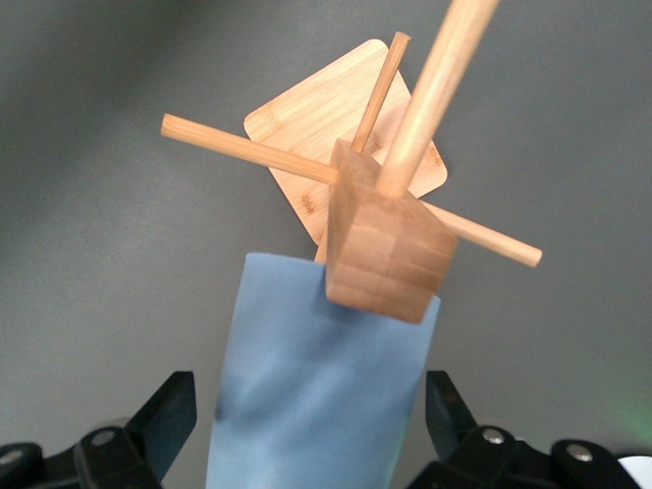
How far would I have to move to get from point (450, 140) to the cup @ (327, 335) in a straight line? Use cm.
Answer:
35.0
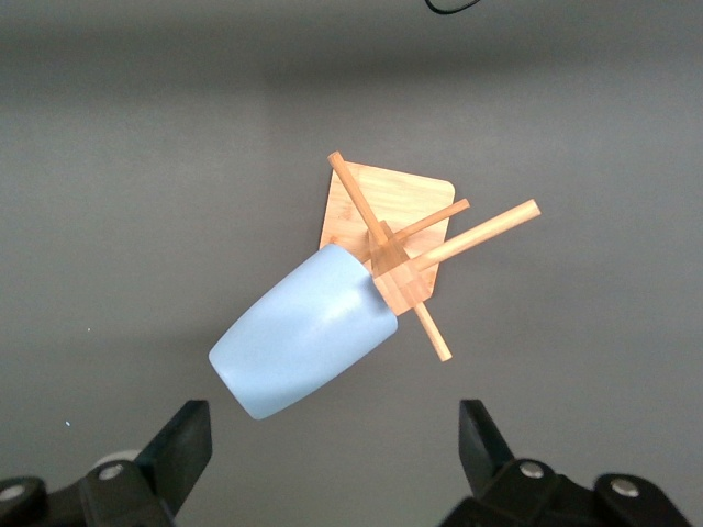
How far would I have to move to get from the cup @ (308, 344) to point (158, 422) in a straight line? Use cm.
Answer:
49.2
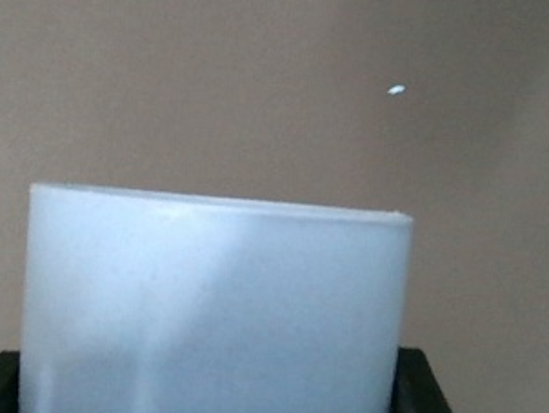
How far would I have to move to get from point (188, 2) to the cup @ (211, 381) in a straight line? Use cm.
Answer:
25.8
